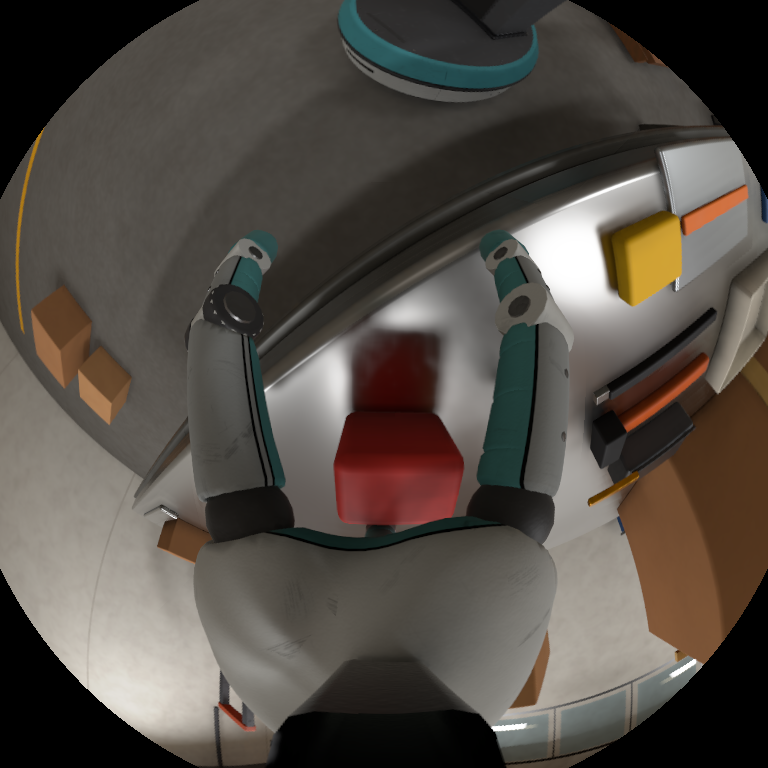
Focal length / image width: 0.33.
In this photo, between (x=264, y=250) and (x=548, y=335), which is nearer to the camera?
(x=548, y=335)

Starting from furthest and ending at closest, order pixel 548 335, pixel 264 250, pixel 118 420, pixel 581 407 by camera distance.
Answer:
pixel 118 420 > pixel 581 407 > pixel 264 250 > pixel 548 335

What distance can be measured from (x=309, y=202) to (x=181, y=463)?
2.917 ft

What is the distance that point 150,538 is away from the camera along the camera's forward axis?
84.36 inches

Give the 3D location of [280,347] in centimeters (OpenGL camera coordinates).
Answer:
(-8.1, 2.9, -18.9)

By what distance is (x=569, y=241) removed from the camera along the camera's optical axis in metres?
0.10

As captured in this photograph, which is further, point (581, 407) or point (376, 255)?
point (581, 407)

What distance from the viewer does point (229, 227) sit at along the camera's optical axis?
751mm

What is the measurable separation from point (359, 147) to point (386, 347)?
0.90m

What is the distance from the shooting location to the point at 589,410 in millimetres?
197

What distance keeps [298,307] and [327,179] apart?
2.674 ft

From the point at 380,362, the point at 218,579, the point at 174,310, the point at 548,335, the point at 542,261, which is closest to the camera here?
the point at 218,579

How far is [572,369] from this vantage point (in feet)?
0.54

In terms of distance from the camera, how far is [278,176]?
64.9 cm

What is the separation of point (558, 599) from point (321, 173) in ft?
16.12

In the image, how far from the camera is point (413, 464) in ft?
0.40

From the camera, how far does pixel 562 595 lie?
2.13 m

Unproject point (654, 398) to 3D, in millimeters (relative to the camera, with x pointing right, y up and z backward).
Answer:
(310, -17, -176)

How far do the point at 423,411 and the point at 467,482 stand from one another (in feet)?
0.46

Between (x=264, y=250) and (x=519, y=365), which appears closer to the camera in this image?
(x=519, y=365)

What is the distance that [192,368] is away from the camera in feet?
0.15

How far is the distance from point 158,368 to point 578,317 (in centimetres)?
189.1

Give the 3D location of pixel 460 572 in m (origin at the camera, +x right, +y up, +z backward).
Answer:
(0.010, -0.024, -0.026)
